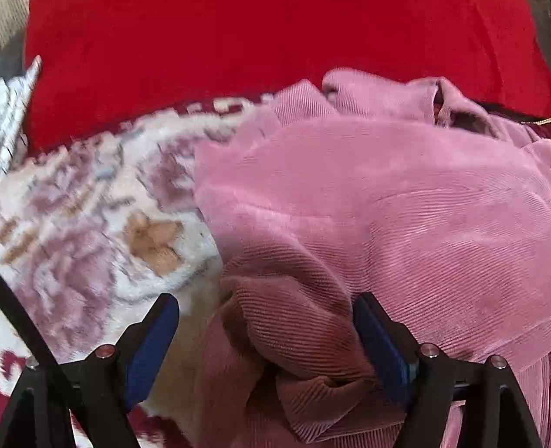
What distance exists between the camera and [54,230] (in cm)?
19.4

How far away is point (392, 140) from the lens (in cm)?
15.3

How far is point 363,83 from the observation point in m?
0.237

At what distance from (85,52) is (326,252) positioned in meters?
0.574

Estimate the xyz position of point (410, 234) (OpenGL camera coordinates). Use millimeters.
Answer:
(66, -5, -119)

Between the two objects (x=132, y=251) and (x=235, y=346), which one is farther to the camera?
(x=132, y=251)

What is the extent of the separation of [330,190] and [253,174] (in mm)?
43

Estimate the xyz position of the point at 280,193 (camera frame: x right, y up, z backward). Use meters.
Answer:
(0.003, 0.016, -0.138)

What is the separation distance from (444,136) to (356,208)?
98 mm

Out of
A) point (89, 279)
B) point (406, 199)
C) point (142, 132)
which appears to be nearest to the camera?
point (406, 199)

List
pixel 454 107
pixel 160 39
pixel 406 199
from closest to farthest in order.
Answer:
pixel 406 199, pixel 454 107, pixel 160 39

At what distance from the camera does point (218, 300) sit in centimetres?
14.8

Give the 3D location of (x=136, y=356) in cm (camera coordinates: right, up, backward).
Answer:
(-4.1, -4.0, -6.6)

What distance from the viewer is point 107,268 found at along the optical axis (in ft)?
0.512

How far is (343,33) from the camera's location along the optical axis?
1.115 ft

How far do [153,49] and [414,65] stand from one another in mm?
435

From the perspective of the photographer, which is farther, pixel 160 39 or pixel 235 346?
pixel 160 39

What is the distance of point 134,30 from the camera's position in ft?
1.105

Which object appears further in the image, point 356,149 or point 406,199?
point 356,149

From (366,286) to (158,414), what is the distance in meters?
0.124

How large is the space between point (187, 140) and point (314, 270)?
20.4 cm

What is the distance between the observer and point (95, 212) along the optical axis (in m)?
0.192

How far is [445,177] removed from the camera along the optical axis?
0.132 m
